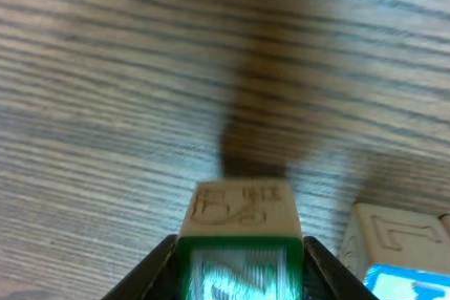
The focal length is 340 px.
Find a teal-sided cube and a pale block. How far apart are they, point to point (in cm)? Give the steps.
Teal-sided cube: pixel (240, 236), depth ≈ 8.4 cm
Pale block: pixel (238, 208), depth ≈ 9.8 cm
Gap in the image plane ≈ 0.4 cm
Depth gap = 9.8 − 8.4 = 1.4 cm
Total distance = √(gap in the image plane² + depth gap²) = √(0.4² + 1.4²) = 1.5 cm
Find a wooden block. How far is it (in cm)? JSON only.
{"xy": [400, 253], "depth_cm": 9.7}
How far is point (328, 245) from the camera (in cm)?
12.9
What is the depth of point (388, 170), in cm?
11.4
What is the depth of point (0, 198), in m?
0.144
